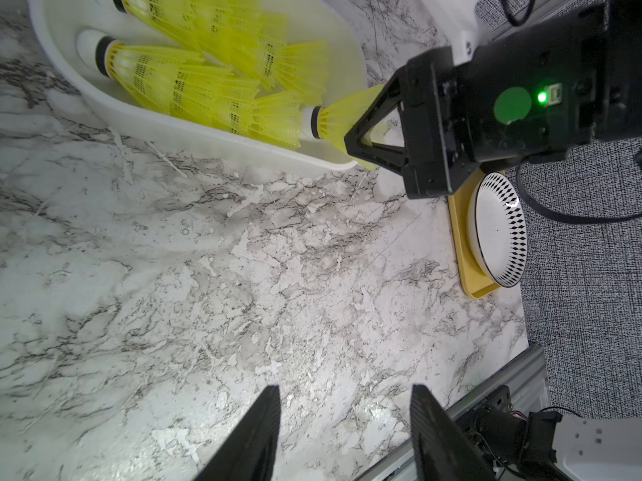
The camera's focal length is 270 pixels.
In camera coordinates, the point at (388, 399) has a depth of 343 mm.
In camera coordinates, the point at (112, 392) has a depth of 208 mm.
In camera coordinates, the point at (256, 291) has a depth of 270 mm.
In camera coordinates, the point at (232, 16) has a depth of 252 mm.
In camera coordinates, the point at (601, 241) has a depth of 520 mm.
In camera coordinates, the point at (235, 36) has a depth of 260 mm.
